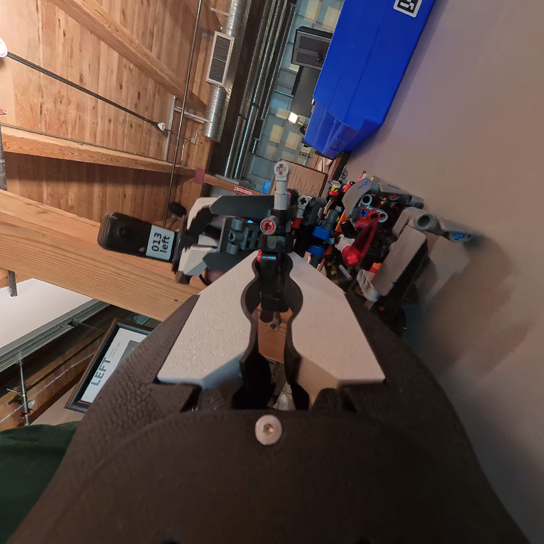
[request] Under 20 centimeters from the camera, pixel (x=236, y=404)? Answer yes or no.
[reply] No
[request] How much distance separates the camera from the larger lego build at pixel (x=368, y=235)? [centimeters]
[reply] It's 11.6 centimeters away.
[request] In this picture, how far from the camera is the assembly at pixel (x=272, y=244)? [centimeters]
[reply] Somewhere near 11.4 centimeters.
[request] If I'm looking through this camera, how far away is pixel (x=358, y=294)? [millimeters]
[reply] Its depth is about 140 millimeters.
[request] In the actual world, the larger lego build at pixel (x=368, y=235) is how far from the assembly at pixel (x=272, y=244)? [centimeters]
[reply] Close to 4.9 centimeters.
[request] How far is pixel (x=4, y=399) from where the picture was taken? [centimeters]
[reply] Around 248.3 centimeters.
